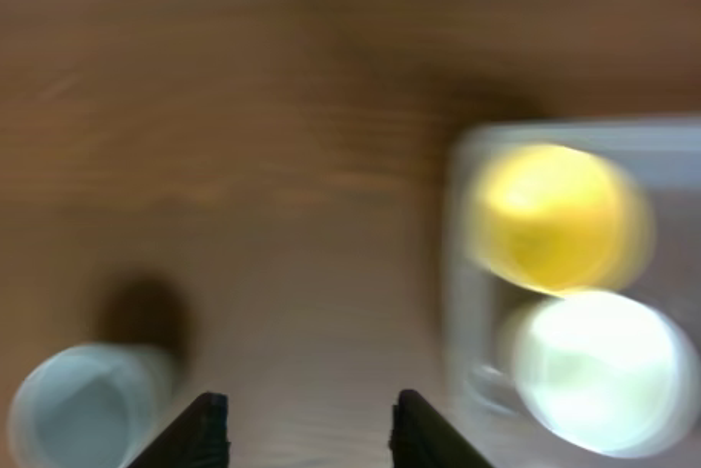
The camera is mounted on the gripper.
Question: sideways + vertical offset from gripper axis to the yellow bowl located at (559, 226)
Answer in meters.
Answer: 0.149 m right, 0.045 m down

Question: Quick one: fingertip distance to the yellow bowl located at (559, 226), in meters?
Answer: 0.244 m

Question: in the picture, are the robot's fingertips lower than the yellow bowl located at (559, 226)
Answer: yes

